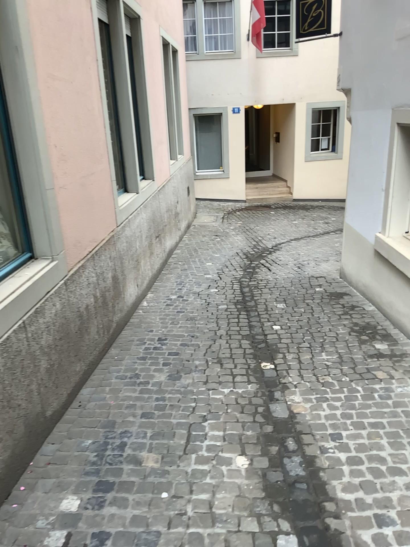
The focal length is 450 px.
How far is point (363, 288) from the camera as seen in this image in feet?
16.0

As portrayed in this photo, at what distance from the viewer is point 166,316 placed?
4.75 meters

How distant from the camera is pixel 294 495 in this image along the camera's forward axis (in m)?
2.22

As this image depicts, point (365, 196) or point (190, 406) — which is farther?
point (365, 196)

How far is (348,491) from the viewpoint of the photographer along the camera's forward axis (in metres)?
2.22

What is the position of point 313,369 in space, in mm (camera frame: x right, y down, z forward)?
(836, 778, 3463)

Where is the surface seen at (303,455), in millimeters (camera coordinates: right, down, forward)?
(547, 1035, 2510)

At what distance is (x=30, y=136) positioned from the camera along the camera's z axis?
2789 millimetres

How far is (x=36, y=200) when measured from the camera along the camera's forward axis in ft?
9.47

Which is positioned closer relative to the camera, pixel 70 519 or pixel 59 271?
pixel 70 519

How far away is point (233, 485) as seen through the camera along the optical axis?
231 cm

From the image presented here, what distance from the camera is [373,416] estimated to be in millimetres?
2805

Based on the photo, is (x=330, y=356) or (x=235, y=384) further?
(x=330, y=356)

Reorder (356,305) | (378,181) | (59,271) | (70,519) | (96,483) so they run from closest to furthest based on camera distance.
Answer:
(70,519) → (96,483) → (59,271) → (378,181) → (356,305)

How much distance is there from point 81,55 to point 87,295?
1.81 m

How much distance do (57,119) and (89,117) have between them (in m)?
0.40

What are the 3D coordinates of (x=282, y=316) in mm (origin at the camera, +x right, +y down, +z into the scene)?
(786, 493, 4598)

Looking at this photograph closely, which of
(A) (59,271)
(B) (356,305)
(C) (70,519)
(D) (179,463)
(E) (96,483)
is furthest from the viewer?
(B) (356,305)

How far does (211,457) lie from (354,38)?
4.02 m

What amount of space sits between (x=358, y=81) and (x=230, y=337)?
107 inches

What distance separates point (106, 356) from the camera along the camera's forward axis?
12.5 feet

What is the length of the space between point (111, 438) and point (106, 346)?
4.48 ft

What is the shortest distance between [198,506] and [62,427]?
1.07m
